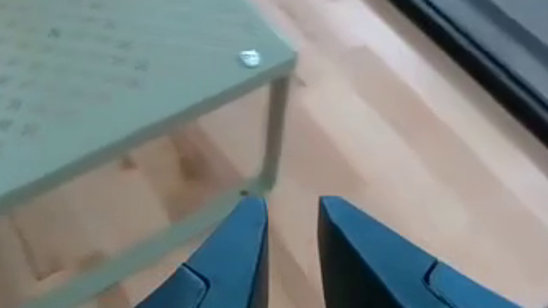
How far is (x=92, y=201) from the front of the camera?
13.85 inches

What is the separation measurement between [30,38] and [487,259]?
30.4 centimetres

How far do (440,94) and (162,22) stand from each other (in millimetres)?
255

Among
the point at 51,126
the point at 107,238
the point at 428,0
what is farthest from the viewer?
the point at 428,0

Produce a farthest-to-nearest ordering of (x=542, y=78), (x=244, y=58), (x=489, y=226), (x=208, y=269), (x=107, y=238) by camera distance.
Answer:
(x=542, y=78), (x=489, y=226), (x=107, y=238), (x=244, y=58), (x=208, y=269)

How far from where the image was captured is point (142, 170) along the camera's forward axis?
36.8cm

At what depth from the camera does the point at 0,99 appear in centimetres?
22.6

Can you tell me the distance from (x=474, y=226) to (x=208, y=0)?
23.4 cm

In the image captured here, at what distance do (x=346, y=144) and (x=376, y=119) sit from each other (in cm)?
3.5

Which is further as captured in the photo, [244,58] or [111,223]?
[111,223]

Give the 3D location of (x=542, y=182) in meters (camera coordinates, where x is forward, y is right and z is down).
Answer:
(0.394, 0.193, 0.020)

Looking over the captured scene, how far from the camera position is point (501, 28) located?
5.773ft

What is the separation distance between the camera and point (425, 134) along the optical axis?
1.342 ft

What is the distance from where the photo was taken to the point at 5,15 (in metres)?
0.254

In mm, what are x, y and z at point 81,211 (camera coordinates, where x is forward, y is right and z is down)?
(347, -126, 38)

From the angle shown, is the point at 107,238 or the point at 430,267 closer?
the point at 430,267

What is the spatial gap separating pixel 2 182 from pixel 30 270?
139 millimetres

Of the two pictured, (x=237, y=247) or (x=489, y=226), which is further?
(x=489, y=226)

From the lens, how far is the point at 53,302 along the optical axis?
1.030 feet

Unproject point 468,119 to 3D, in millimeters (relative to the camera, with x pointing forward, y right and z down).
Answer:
(421, 150, -27)

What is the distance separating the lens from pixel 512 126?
1.382 ft

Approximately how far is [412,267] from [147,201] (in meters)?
0.300

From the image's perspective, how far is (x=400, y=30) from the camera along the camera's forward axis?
0.470 m
